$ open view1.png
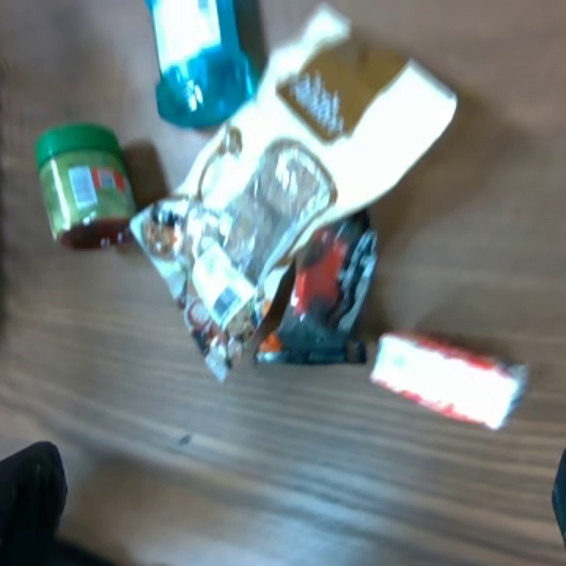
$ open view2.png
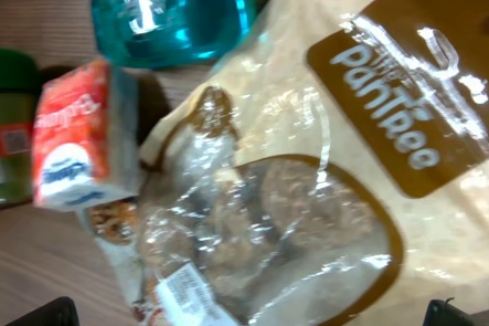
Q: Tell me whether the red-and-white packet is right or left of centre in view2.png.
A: left
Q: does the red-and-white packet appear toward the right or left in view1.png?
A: right
